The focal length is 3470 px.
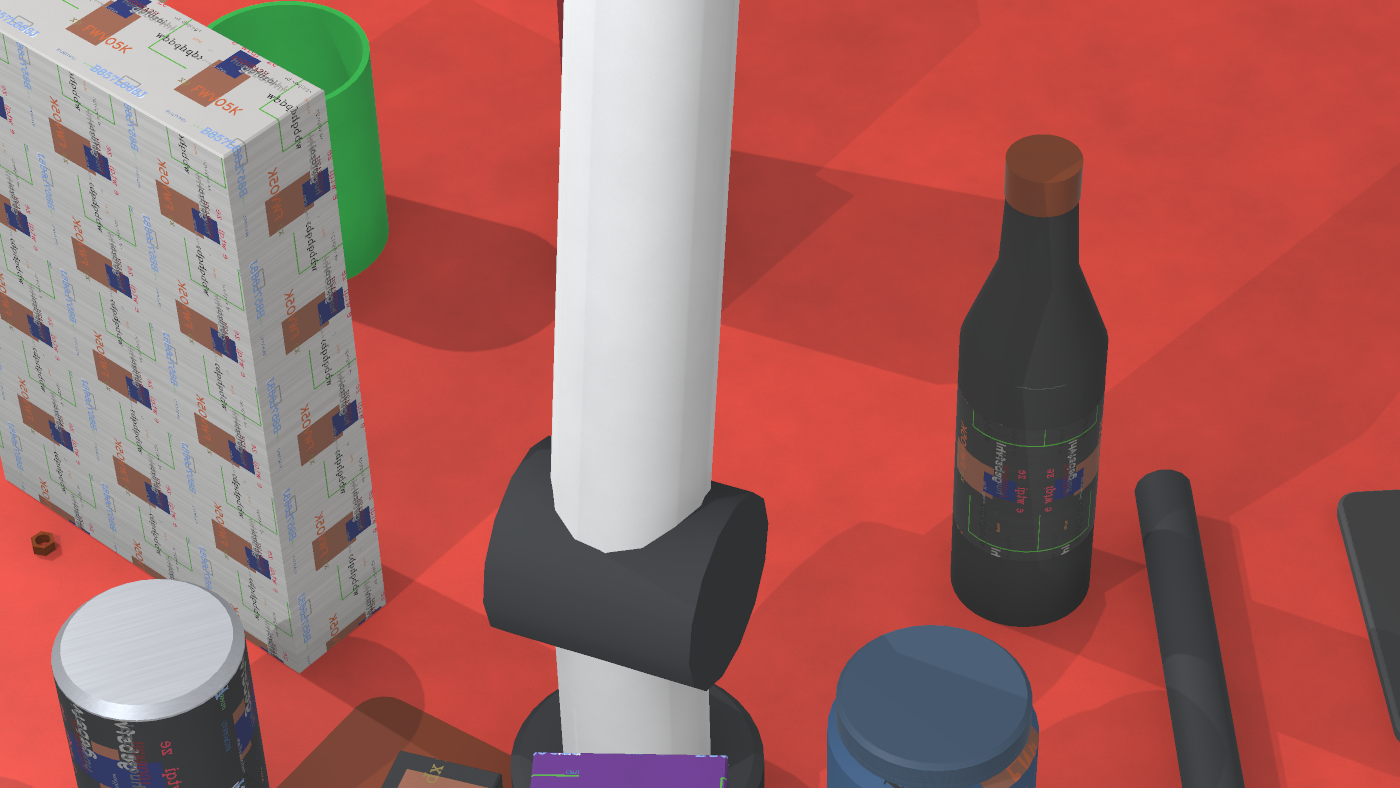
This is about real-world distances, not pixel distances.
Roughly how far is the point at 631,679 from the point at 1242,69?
23.72 inches

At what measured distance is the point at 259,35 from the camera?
1641 millimetres

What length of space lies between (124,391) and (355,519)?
0.11m

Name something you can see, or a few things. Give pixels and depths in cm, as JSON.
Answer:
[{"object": "nut", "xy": [43, 539], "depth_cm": 152.4}, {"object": "box", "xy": [183, 315], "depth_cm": 136.0}]

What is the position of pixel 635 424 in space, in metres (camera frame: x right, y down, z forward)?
(-0.023, 0.011, 1.239)

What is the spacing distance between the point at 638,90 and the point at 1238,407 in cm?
49.8

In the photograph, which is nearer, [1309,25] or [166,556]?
[166,556]

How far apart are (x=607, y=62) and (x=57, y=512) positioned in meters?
0.48

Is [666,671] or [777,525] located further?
[777,525]

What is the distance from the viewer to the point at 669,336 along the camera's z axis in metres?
1.22

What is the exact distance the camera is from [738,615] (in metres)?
1.31

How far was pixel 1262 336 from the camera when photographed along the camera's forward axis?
1.61 m

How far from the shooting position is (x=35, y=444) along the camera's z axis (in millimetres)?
1514

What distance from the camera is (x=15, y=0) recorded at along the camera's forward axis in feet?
4.42

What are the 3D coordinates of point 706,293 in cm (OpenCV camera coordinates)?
(0.2, -3.5, 122.2)

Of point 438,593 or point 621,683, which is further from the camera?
point 438,593

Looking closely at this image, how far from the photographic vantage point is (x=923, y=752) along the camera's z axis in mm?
1270

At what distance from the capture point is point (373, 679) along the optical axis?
4.795 feet
